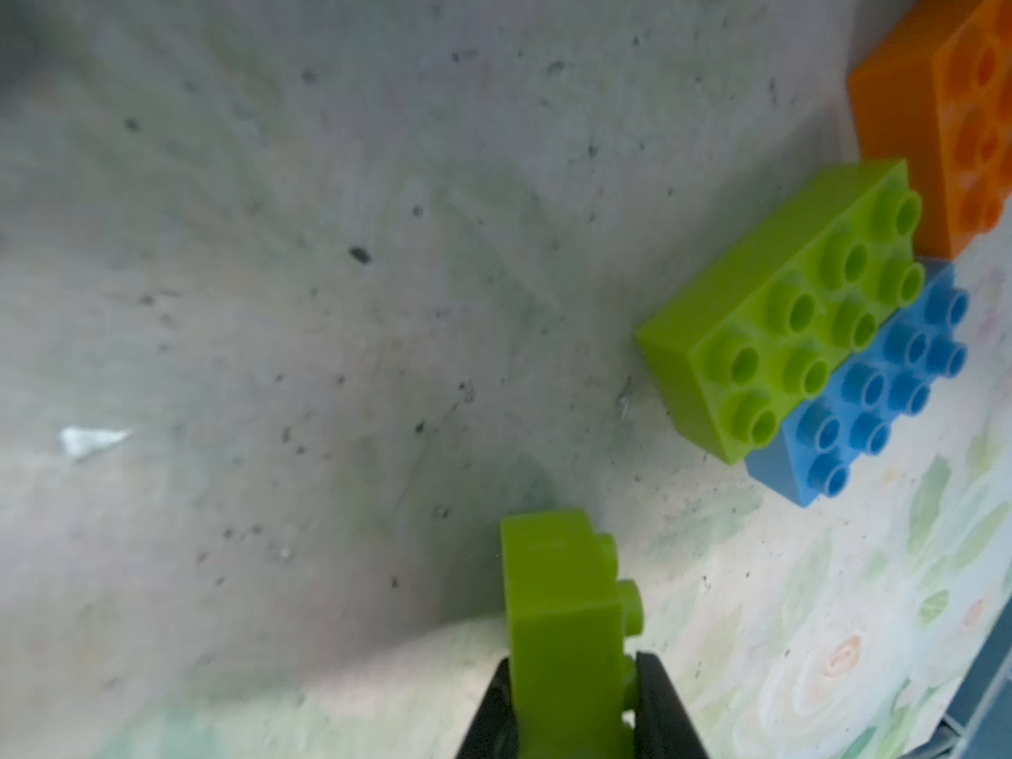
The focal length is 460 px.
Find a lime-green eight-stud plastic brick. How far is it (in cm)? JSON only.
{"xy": [746, 342], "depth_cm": 8.8}
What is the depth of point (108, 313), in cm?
6.2
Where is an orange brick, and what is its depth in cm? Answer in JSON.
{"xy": [947, 90], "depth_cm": 9.5}
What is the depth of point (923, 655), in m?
0.281
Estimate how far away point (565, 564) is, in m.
0.085
